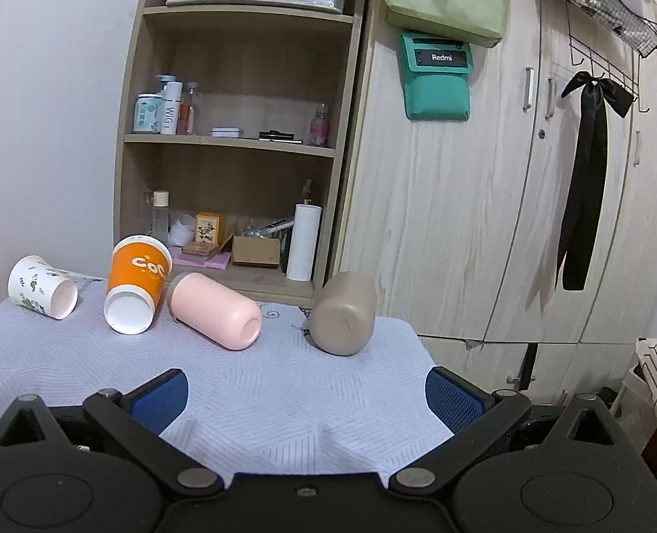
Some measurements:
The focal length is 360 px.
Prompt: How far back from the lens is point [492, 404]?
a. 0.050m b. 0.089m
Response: b. 0.089m

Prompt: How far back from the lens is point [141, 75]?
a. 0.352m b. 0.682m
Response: b. 0.682m

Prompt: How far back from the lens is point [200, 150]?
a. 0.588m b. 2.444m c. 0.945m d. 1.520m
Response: c. 0.945m

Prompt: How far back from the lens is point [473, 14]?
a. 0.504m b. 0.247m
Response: a. 0.504m

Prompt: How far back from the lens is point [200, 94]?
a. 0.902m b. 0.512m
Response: a. 0.902m

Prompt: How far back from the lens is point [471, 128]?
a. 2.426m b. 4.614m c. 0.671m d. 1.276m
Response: c. 0.671m

